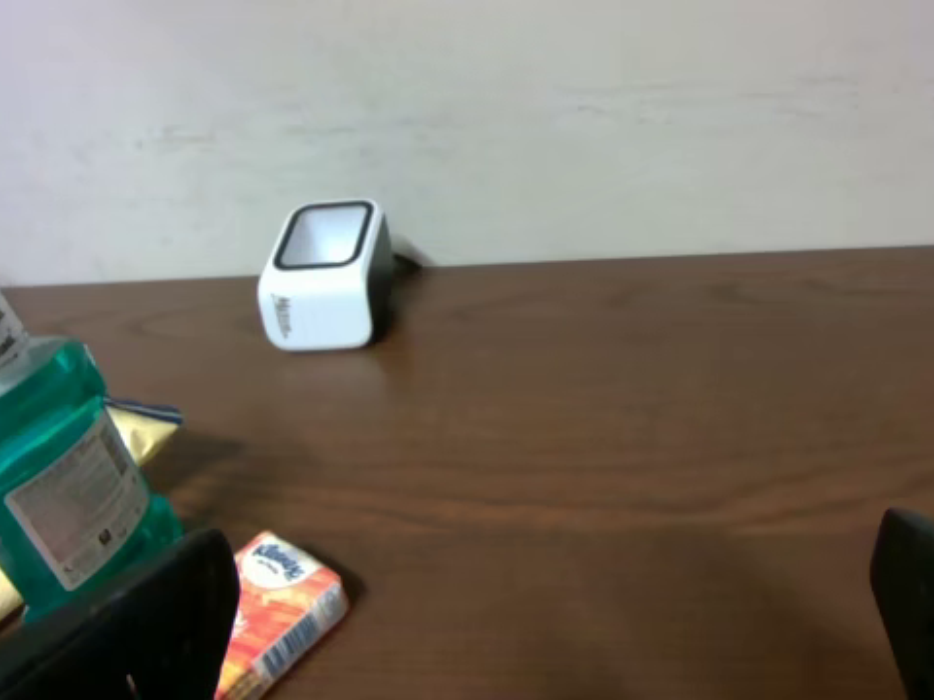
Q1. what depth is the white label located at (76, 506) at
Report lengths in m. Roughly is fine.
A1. 0.26 m

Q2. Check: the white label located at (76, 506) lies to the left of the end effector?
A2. yes

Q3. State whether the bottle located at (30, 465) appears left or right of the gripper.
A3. left

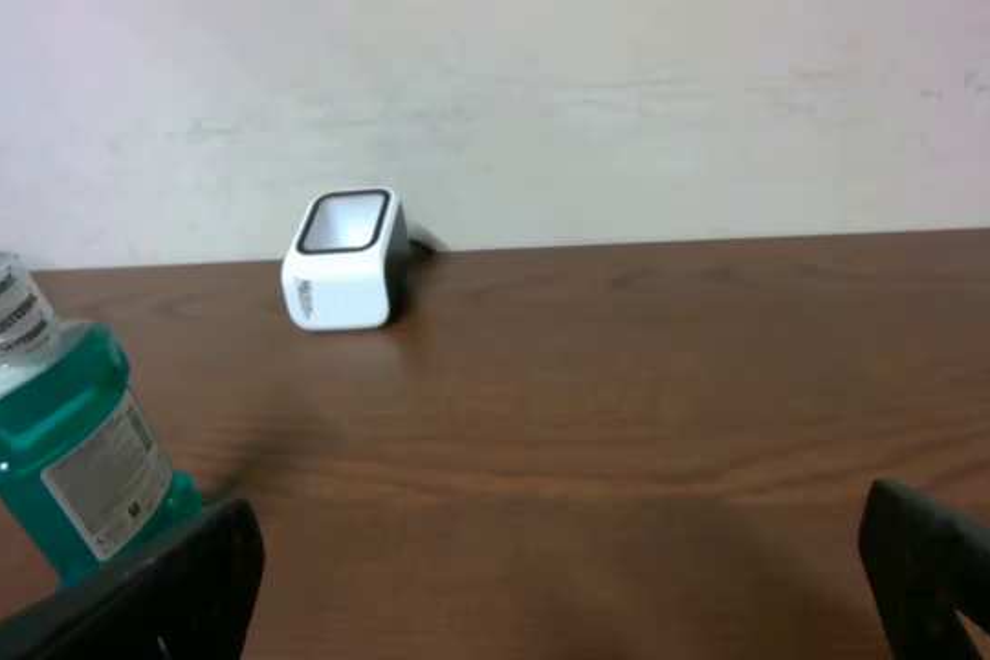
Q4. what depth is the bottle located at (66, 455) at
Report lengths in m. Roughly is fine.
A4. 0.24 m

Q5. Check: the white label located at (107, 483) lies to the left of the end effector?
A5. yes

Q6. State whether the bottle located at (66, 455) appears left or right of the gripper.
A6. left

